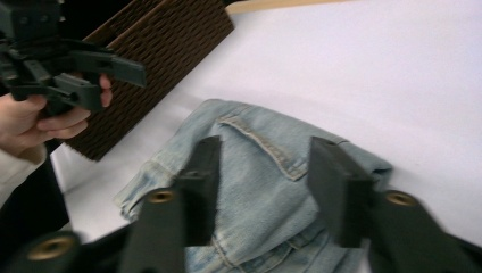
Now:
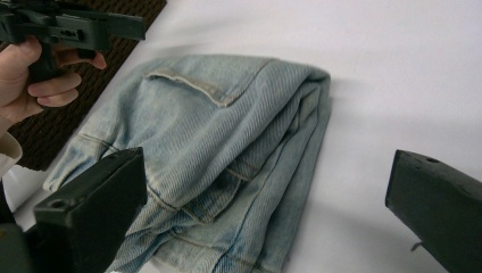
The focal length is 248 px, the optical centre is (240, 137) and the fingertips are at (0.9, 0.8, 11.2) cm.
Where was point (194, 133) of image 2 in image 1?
[260, 196]
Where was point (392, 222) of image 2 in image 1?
out of view
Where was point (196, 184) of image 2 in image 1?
[256, 249]
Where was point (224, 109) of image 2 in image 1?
[291, 182]
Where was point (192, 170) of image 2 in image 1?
[257, 237]
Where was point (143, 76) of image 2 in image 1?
[216, 120]
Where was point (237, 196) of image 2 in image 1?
[284, 260]
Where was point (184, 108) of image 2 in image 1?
[253, 168]
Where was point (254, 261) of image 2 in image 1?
out of view
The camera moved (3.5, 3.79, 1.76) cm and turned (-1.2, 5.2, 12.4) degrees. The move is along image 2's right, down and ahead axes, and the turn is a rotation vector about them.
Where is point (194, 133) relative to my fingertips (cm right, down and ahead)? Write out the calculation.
Same point in image 1: (260, 196)
Lens distortion: small
Corrected for the turn = (260, 196) rotated by (1.2, -5.2, -12.4) degrees = (249, 187)
Parallax in x = 249 - 194 = 55 px
Pixels from centre = 249 - 240 = 9 px
Depth = (focal length * move right - pixels from centre * move ahead) / parallax = (248 * 3.5 - 9 * 1.76) / 55 = (868 - 15.84) / 55 = 852.16 / 55 = 15.5 cm
Right of the camera = (x - centre x) * depth / focal length = (194 - 240) * 15.5 / 248 = -2.9 cm
Down from the camera = (y - centre y) * depth / focal length = (133 - 137) * 15.5 / 248 = -0.2 cm
Offset = (right, down, depth) - fingertips = (-2.9, -0.2, 15.5) - (0.9, 0.8, 11.2) = (-3.8, -1.0, 4.3) cm
If I closed now, would that point be between the fingertips? no
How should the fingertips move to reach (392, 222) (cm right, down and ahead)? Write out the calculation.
Same point in image 1: out of view, so can't triangulate
Depth by eye: about 12.0 cm
Right of the camera: about 7.5 cm
Down from the camera: about 4.2 cm
Offset = (right, down, depth) - fingertips = (7.5, 4.2, 12.0) - (0.9, 0.8, 11.2) = (6.6, 3.4, 0.8) cm
If I closed now, would that point be between the fingertips? no
